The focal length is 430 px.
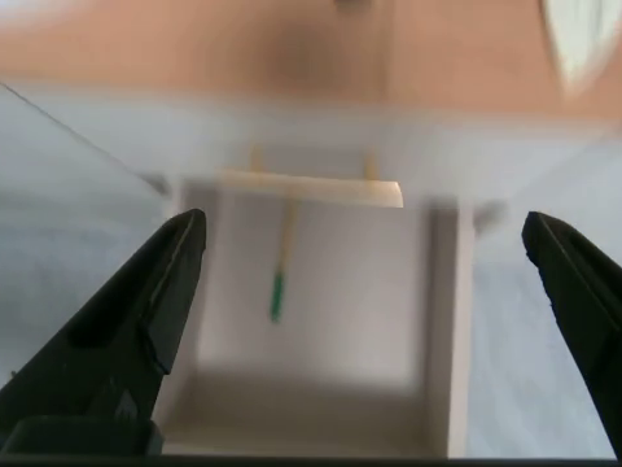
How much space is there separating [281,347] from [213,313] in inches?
4.12

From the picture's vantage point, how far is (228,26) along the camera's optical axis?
0.726 feet

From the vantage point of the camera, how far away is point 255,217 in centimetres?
59.6

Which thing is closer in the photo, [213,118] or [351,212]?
[213,118]

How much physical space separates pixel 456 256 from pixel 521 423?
603 millimetres

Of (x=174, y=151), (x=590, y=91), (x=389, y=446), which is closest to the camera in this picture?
(x=590, y=91)

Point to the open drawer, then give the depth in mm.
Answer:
(443, 323), 489 mm

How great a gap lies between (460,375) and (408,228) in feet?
0.701

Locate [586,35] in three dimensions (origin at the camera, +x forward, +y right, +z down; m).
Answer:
(0.199, 0.136, -0.098)

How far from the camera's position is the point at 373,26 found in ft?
0.704

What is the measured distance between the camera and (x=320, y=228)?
1.922ft

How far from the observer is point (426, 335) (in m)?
0.554

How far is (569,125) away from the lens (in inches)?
7.90

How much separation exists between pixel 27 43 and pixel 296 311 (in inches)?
16.78

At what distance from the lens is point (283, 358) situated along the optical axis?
0.576m

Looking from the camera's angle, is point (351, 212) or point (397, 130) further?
point (351, 212)

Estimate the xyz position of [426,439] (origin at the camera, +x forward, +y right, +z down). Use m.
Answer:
(0.537, 0.150, 0.266)

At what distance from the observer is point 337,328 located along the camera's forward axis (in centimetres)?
57.0
